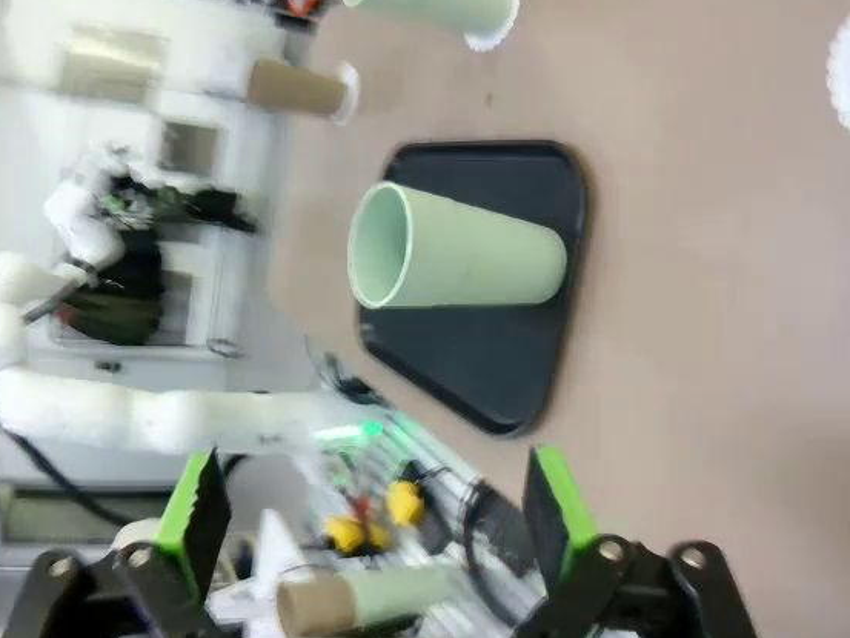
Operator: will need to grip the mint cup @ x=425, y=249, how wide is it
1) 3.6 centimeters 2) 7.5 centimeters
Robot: 2
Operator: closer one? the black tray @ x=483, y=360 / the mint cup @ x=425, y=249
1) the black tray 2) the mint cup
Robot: 2
